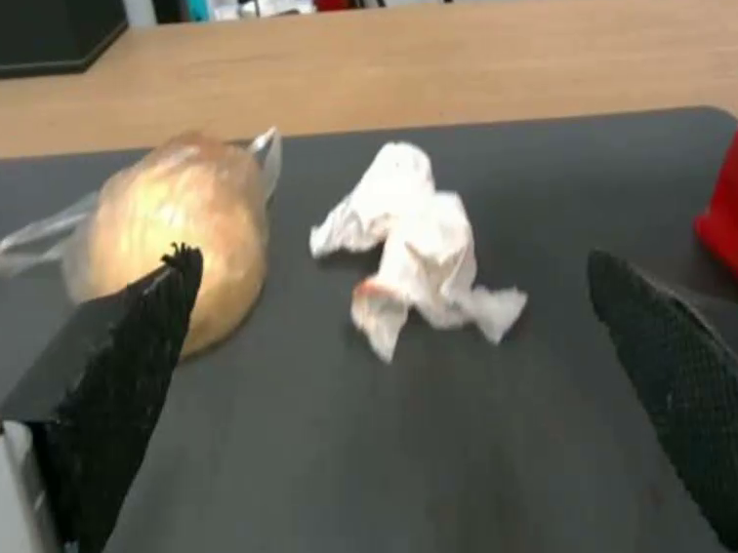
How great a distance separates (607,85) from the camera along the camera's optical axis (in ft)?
1.286

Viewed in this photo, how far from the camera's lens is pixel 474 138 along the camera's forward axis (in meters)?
0.335

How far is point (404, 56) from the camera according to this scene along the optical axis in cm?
45.5

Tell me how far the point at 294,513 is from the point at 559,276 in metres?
0.157

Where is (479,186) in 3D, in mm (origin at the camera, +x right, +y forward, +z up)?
(69, 297, 42)

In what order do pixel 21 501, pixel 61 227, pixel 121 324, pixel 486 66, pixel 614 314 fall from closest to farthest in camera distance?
pixel 21 501
pixel 121 324
pixel 614 314
pixel 61 227
pixel 486 66

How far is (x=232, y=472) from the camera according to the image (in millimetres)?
179

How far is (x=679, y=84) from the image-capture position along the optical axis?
1.283 feet

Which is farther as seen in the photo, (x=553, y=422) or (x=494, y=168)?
(x=494, y=168)

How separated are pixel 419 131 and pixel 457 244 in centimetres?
15.2

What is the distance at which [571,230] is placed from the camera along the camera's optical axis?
0.265 meters

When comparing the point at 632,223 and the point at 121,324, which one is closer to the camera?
the point at 121,324

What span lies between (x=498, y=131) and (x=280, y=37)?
278 millimetres

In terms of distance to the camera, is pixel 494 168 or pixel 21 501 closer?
pixel 21 501

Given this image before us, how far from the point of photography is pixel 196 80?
0.439 meters

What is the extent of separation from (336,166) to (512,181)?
0.376 ft

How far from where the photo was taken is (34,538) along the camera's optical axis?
0.202ft

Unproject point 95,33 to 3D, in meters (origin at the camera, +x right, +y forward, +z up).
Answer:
(-0.295, 0.498, 0.196)

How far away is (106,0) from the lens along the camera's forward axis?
52.4 cm

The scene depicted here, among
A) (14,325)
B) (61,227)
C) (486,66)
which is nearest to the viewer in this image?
(14,325)

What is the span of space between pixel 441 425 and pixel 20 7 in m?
0.505

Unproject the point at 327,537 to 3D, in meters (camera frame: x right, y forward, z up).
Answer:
(-0.014, 0.164, -0.067)

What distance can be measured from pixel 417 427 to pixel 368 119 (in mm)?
229
